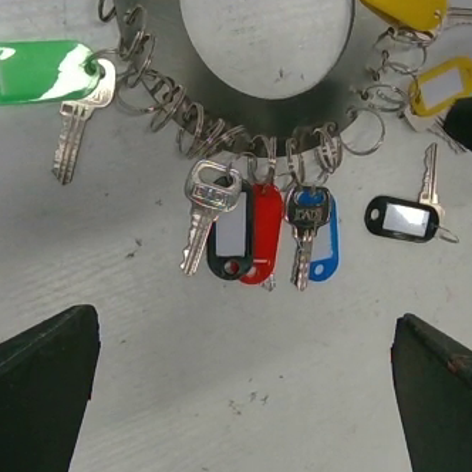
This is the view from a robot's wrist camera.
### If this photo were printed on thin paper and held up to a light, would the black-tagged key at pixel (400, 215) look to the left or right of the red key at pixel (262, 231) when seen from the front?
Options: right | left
right

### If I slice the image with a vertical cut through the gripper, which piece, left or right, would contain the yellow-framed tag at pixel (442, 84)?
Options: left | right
right

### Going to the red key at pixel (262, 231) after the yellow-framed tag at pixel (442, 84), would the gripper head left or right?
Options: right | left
left

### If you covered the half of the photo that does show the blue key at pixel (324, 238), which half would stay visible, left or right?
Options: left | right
left

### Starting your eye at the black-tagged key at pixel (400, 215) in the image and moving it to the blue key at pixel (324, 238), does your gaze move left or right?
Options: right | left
left

